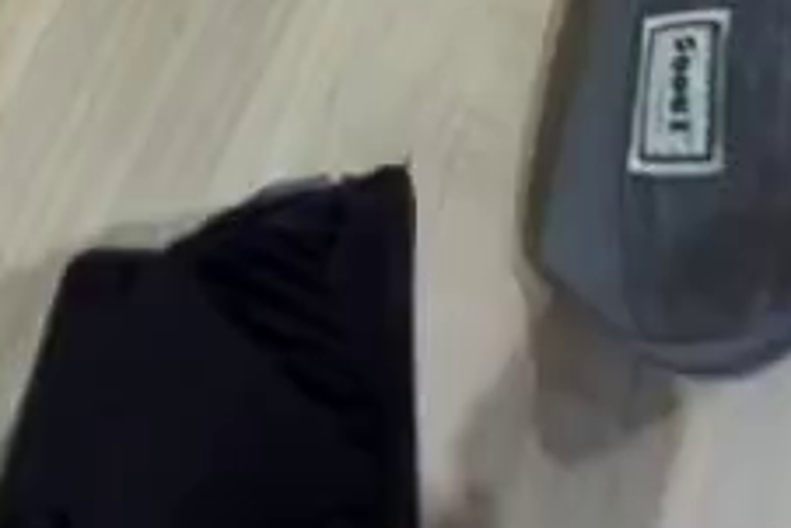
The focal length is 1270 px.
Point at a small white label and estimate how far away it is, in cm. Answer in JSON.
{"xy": [684, 40], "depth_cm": 28.3}
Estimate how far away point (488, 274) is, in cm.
30.1
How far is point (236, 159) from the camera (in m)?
0.282
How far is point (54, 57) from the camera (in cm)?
27.1
